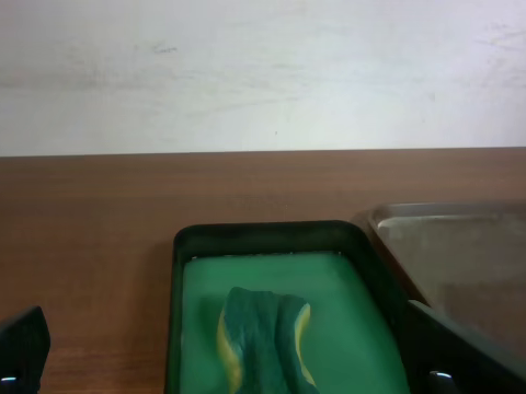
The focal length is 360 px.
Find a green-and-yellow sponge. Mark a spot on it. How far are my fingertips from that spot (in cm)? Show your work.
Where the fingertips would meet: pixel (221, 323), depth ≈ 9.5 cm
Green-and-yellow sponge: pixel (264, 317), depth ≈ 27.0 cm
Ahead = object depth - fingertip depth = 27.0 - 9.5 = 17.5 cm
Right of the fingertips ≈ 3.1 cm
Down from the fingertips ≈ 5.7 cm
Total distance = √(ahead² + right² + down²) = √(17.5² + 3.1² + 5.7²) = 18.7 cm
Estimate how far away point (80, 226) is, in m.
0.431
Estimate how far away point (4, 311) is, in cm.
31.3
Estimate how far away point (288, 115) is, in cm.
60.7
